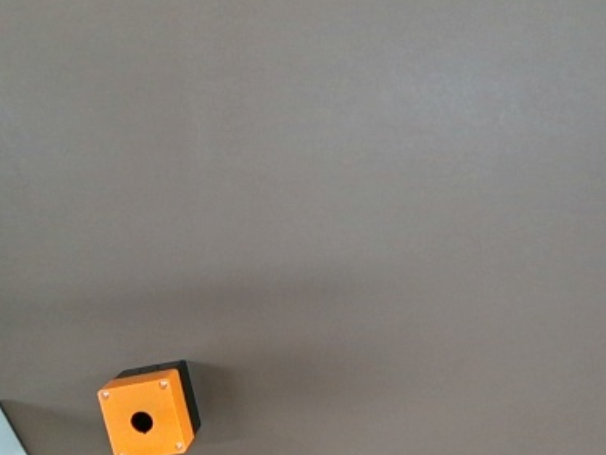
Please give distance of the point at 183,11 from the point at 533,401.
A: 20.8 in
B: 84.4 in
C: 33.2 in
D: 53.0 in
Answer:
A
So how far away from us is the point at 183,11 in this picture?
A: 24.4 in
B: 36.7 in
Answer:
A
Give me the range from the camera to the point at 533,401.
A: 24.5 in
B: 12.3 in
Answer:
A
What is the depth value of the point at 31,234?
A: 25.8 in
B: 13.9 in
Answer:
A
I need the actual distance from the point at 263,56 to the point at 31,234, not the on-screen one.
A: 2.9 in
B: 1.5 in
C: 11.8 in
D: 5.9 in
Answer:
C
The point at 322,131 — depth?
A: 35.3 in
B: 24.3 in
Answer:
B
